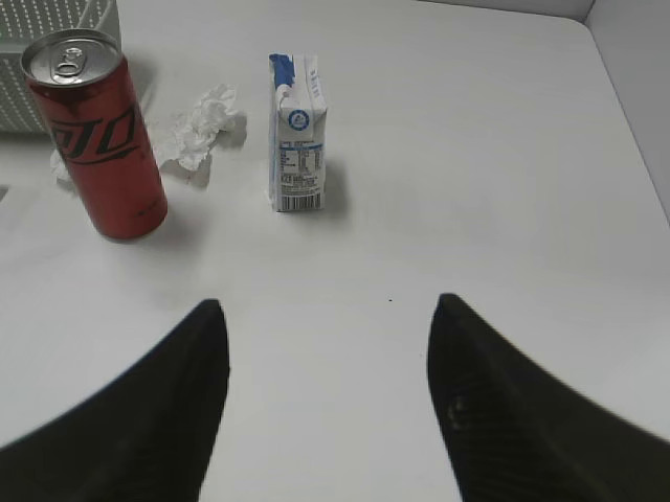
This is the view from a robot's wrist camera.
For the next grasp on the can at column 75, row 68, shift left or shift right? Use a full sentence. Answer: With respect to the fingers, the can at column 75, row 68 is located on the left.
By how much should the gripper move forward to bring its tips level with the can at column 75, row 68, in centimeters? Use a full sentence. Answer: For the fingertips to be even with the can at column 75, row 68, the arm must advance 19.5 cm.
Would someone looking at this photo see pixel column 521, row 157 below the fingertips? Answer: No.
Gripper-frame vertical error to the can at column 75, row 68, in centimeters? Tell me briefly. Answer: Move 3.8 cm up.
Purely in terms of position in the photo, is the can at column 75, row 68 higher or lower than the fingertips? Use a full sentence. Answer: In the photo, the can at column 75, row 68 appears higher than the fingertips.
